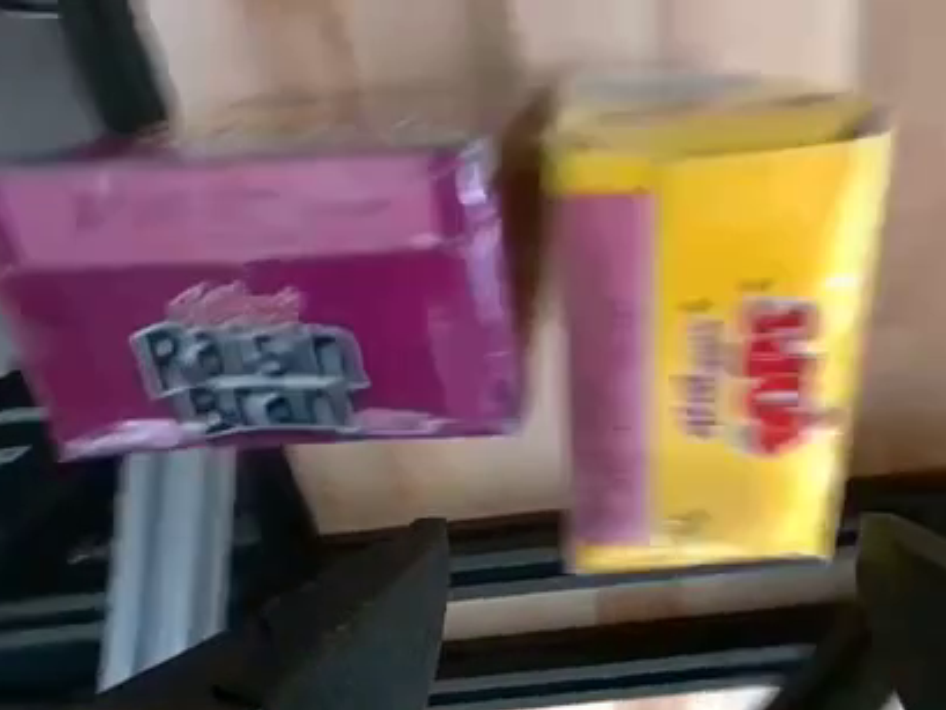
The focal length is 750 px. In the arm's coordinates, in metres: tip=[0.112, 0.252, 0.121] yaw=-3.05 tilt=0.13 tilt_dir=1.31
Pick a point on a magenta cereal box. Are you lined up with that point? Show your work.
Magenta cereal box: at (253, 301)
Going straight down, the gripper lands at: (655, 499)
Error right in the image ~ -0.053 m
Error up in the image ~ 0.036 m
Image right, in the arm's axes = (cos(yaw), sin(yaw)) = (cos(-3.05), sin(-3.05)) = (-0.996, -0.091)
Image up, in the arm's axes = (-sin(yaw), cos(yaw)) = (0.091, -0.996)
Move = error right * image right + error up * image up = -0.053 * (-0.996, -0.091) + 0.036 * (0.091, -0.996) = (0.056, -0.031) m
Target = tip + move = (0.112, 0.252) + (0.056, -0.031) = (0.168, 0.221) m
Distance to move = sqrt(0.056**2 + (-0.031)**2) = 0.064 m
Lined up (within 0.02 m)? 0.064 >= 0.02, so no
